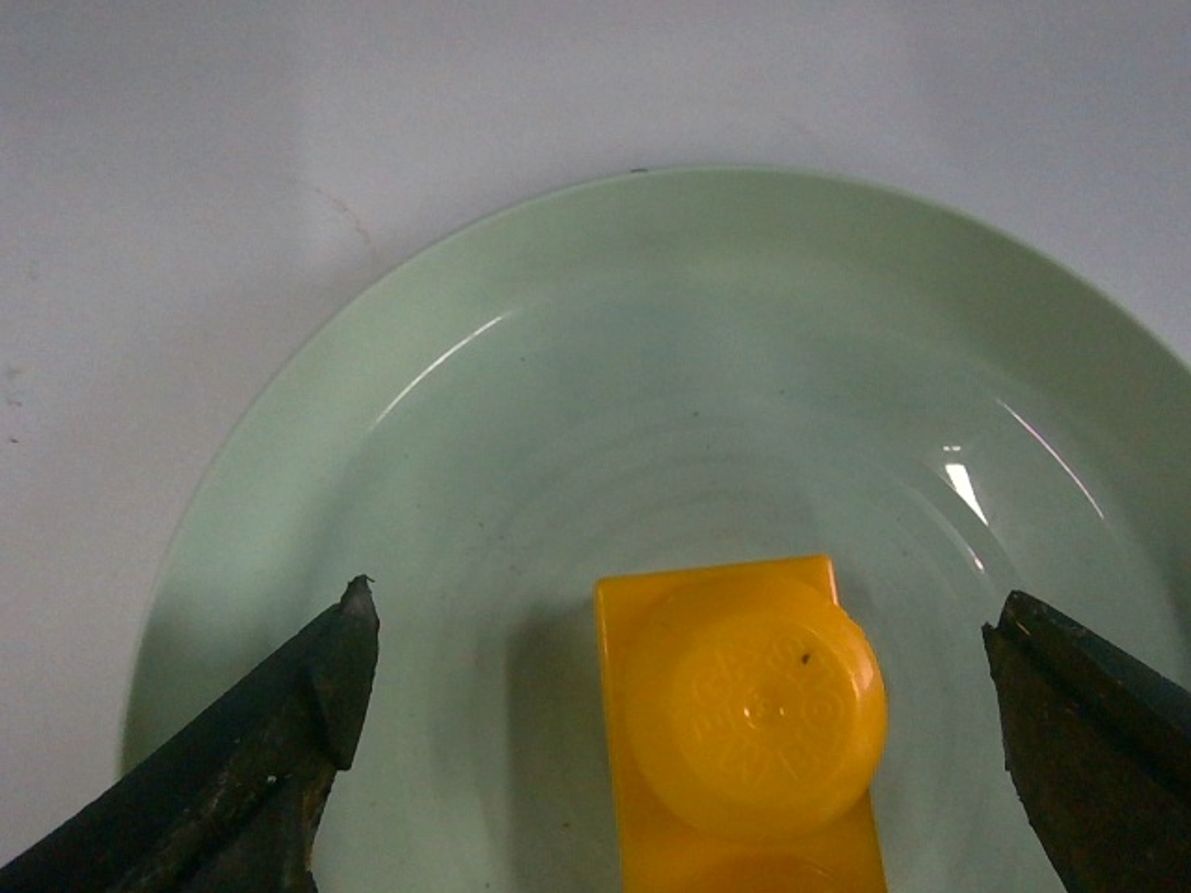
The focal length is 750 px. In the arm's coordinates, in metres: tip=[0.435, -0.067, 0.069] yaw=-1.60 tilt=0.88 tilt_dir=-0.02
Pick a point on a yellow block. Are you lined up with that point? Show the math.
Yellow block: pixel (745, 717)
Going straight down, the gripper lands at: (677, 634)
Error right in the image ≈ 0.006 m
Error up in the image ≈ -0.011 m
Image right, in the arm's axes = (cos(yaw), sin(yaw)) = (cos(-1.60), sin(-1.60)) = (-0.029, -1.000)
Image up, in the arm's axes = (-sin(yaw), cos(yaw)) = (1.000, -0.029)
Move = error right * image right + error up * image up = 0.006 * (-0.029, -1.000) + (-0.011) * (1.000, -0.029) = (-0.011, -0.006) m
New position = tip + move = (0.435, -0.067) + (-0.011, -0.006) = (0.424, -0.073) m
Distance to move = sqrt((-0.011)^2 + (-0.006)^2) = 0.013 m
Lined up (within 0.02 m)? 0.013 < 0.02, so yes
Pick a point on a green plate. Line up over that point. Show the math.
Green plate: pixel (464, 374)
Going straight down, the gripper lands at: (677, 634)
Error right in the image ≈ -0.034 m
Error up in the image ≈ 0.049 m
Image right, in the arm's axes = (cos(yaw), sin(yaw)) = (cos(-1.60), sin(-1.60)) = (-0.029, -1.000)
Image up, in the arm's axes = (-sin(yaw), cos(yaw)) = (1.000, -0.029)
Move = error right * image right + error up * image up = -0.034 * (-0.029, -1.000) + 0.049 * (1.000, -0.029) = (0.050, 0.033) m
New position = tip + move = (0.435, -0.067) + (0.050, 0.033) = (0.485, -0.034) m
Distance to move = sqrt(0.050^2 + 0.033^2) = 0.060 m
Lined up to begin with (within 0.02 m)? 0.060 >= 0.02, so no
